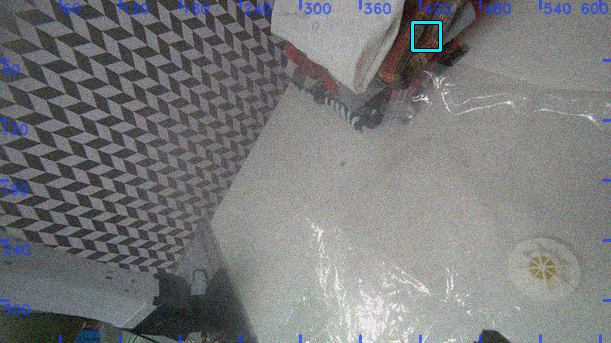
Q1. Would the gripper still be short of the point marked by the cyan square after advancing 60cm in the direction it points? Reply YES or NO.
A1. NO

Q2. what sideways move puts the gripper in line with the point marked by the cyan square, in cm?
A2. 10.5 to the right

